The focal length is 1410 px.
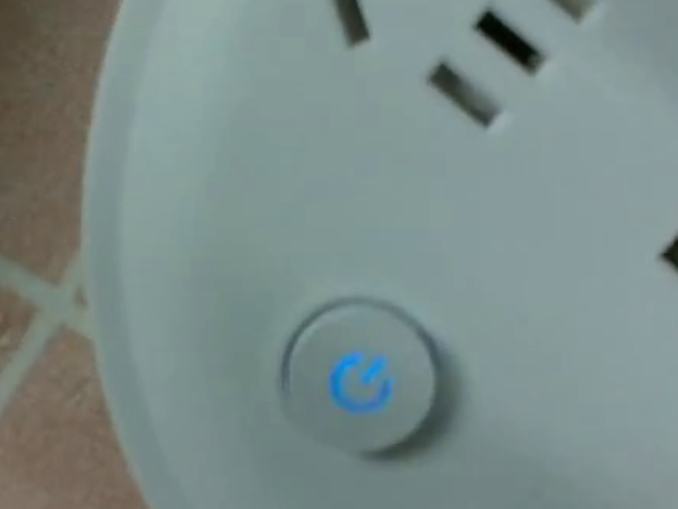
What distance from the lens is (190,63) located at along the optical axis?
0.470 ft

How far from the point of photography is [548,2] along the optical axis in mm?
142

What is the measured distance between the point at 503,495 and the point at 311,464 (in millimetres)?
20

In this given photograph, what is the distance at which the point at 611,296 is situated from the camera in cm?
14.7

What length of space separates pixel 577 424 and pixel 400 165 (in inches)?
1.28

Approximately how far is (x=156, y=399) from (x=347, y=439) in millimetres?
21

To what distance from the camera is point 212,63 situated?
0.468ft

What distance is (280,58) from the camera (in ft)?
0.467

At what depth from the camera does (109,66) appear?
0.487 ft

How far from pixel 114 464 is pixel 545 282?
0.065 metres

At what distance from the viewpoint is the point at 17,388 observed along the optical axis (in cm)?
17.9

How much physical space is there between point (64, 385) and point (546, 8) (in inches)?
3.08

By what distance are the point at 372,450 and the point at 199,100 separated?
0.041 metres

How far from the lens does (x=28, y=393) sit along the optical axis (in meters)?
0.180

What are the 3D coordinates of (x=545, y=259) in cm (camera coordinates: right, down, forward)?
(2.1, 0.1, 14.6)

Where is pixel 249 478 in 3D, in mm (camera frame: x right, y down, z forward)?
(-10, 24, 151)

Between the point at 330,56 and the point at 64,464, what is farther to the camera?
the point at 64,464

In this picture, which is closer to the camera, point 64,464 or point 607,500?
point 607,500

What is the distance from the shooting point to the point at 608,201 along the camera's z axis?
145 millimetres

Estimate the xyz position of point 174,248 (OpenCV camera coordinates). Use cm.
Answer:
(-1.7, -0.1, 14.6)
